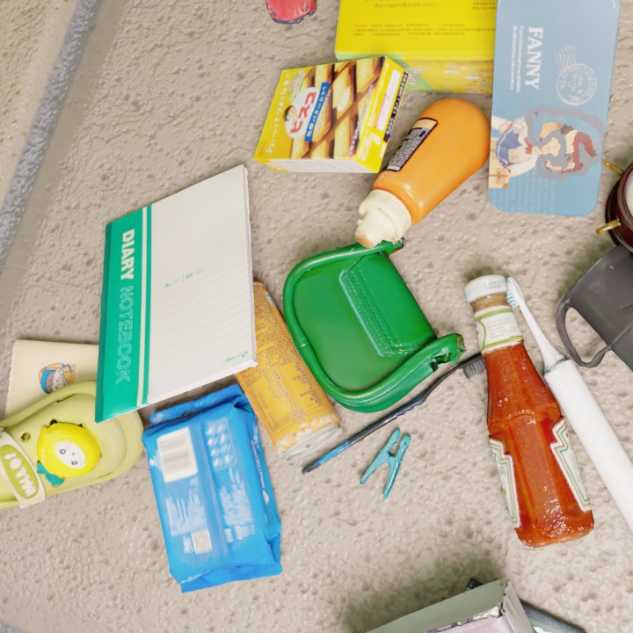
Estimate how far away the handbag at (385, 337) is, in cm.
65.1
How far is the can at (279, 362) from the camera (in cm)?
66.7
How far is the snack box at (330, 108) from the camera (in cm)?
67.4
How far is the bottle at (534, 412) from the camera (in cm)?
61.6
